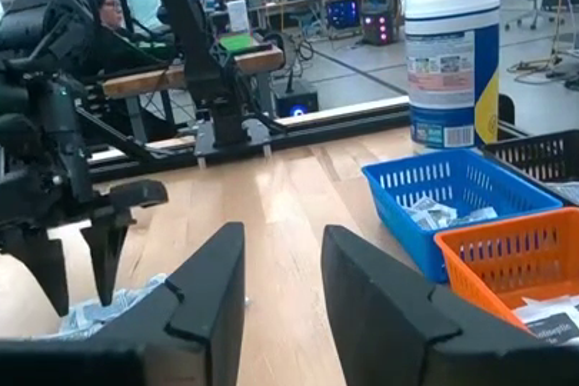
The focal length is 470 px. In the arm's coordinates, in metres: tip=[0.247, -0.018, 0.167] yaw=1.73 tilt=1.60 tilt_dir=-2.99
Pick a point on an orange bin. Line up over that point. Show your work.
Orange bin: pixel (548, 255)
Spot straight below the gripper: below the picture
Error right in the picture: about 0.208 m
Error up in the picture: about 0.227 m
Picture right, in the arm's axes = (cos(yaw), sin(yaw)) = (cos(1.73), sin(1.73)) = (-0.159, 0.987)
Picture up, in the arm's axes = (-sin(yaw), cos(yaw)) = (-0.987, -0.159)
Move = error right * picture right + error up * picture up = 0.208 * (-0.159, 0.987) + 0.227 * (-0.987, -0.159) = (-0.257, 0.169) m
Goal = tip + move = (0.247, -0.018) + (-0.257, 0.169) = (-0.010, 0.151) m
Distance to move = sqrt((-0.257)^2 + 0.169^2) = 0.308 m
Already lined up (within 0.02 m)? 0.308 >= 0.02, so no
